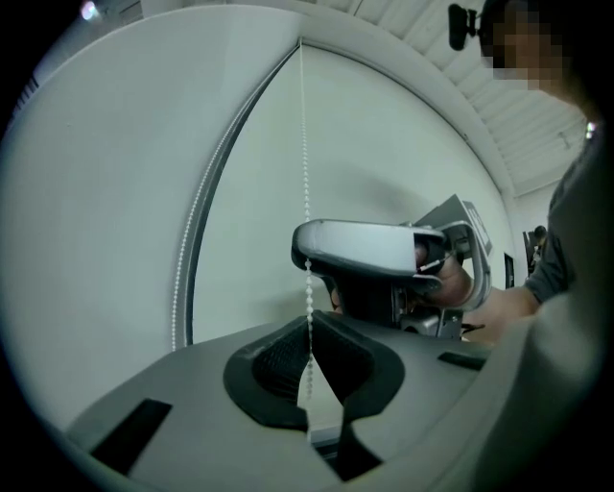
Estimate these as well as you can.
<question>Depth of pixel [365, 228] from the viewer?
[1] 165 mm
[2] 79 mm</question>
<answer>2</answer>
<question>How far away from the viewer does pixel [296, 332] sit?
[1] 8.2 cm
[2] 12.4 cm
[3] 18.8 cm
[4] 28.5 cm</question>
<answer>1</answer>
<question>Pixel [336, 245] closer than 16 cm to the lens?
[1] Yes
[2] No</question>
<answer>1</answer>
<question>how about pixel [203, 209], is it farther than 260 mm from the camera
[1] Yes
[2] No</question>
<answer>2</answer>
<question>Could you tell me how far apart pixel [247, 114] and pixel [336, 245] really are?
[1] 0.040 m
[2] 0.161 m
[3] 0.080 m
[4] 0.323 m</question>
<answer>4</answer>
